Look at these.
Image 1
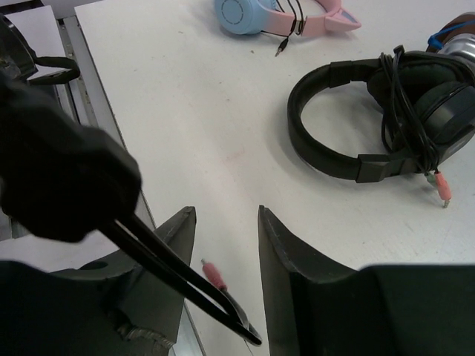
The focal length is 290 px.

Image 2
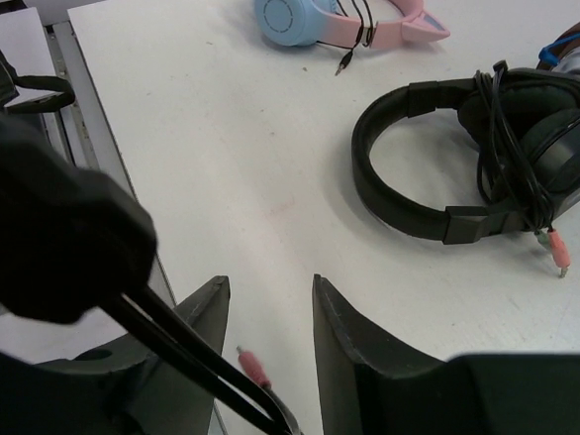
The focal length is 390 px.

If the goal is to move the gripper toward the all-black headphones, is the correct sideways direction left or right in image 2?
Right
